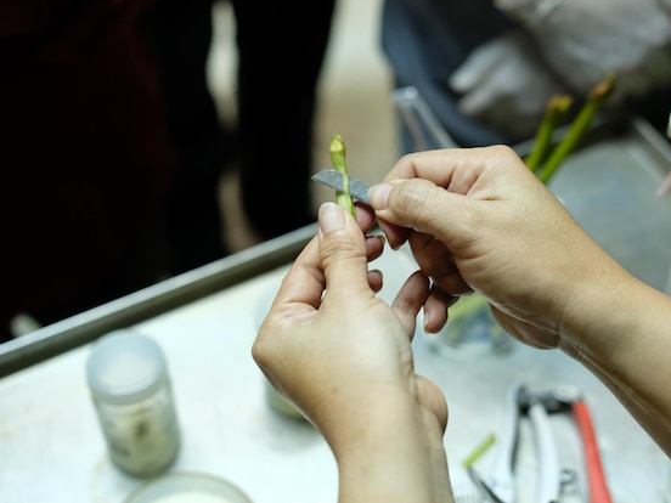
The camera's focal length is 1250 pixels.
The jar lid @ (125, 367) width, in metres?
approx. 0.052 metres
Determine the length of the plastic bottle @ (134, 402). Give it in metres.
approx. 0.097 metres
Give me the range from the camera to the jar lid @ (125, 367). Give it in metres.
approx. 0.821 metres
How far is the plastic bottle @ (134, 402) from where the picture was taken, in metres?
approx. 0.806 metres
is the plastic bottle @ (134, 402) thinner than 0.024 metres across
no
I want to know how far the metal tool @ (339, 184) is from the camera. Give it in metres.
approx. 0.800 metres
